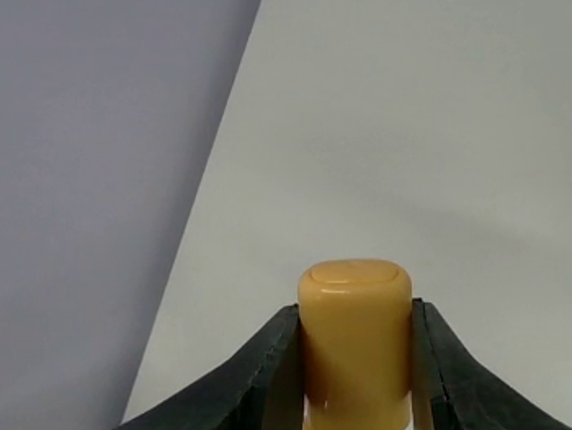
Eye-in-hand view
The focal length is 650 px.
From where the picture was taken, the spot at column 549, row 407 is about 32.9 centimeters away.
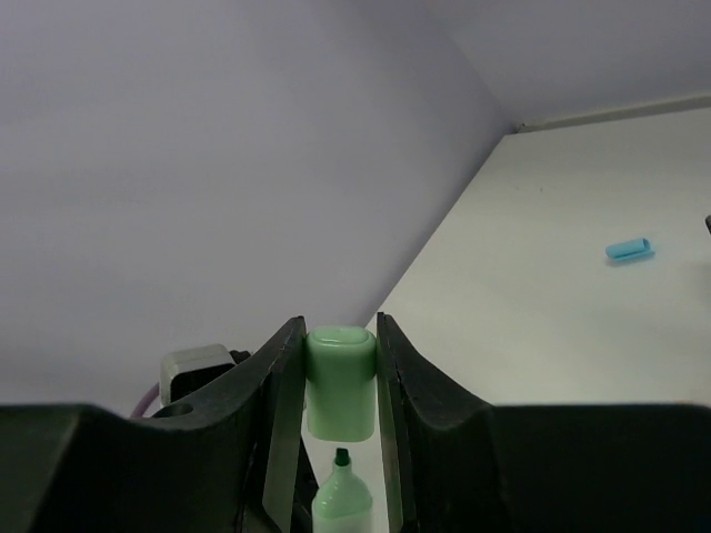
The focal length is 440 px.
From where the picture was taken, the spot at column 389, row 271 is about 81.4 centimeters away.
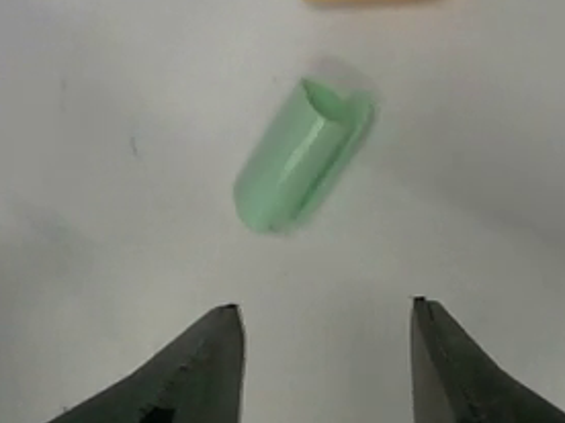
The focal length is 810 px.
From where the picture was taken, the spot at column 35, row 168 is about 29.3 centimeters away.
